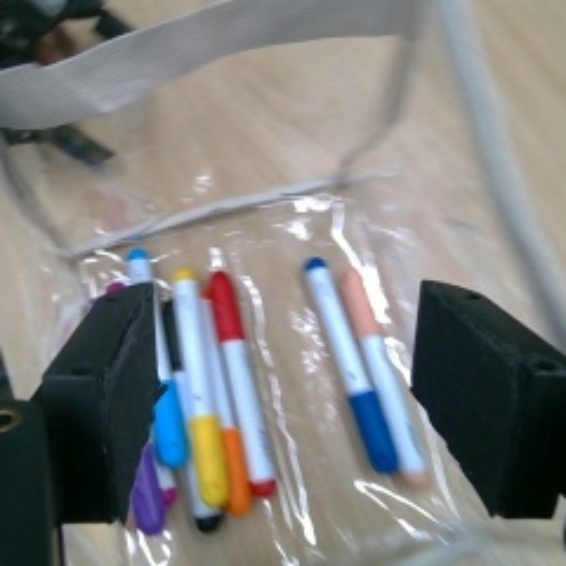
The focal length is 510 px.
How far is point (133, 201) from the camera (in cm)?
35.7
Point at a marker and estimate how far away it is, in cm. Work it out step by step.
Pixel: (362, 397)
Endpoints: (314, 257), (389, 473)
Apparent size = √((389 − 314)² + (473 − 257)²) = 229 px
Physical size ≈ 13.6 cm
Distance from the camera = focal length × physical size / apparent size = 510 × 13.6 / 229 = 30.3 cm
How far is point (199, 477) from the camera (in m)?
0.276
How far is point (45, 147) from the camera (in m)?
0.371
